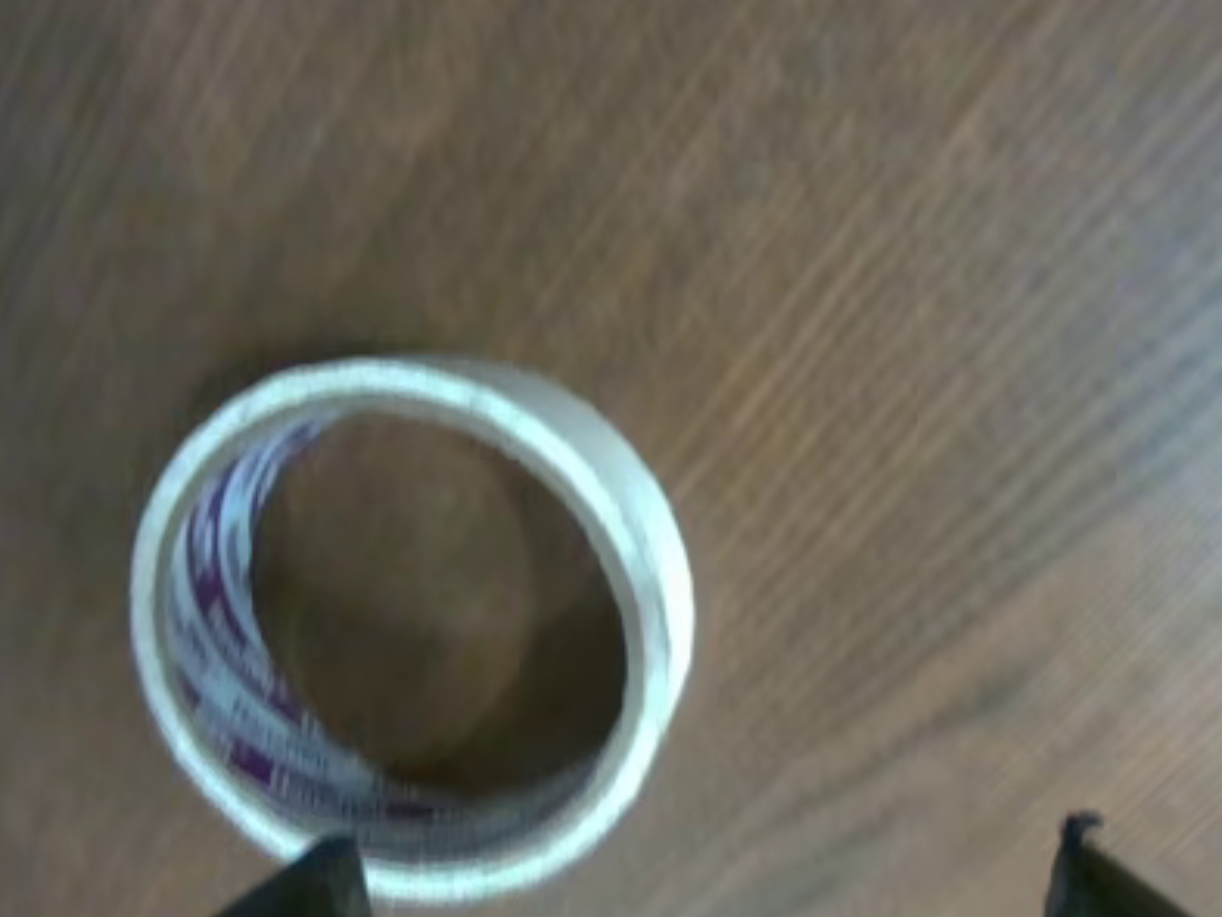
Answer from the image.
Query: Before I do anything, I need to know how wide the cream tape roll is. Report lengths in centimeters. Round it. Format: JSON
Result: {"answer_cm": 9}
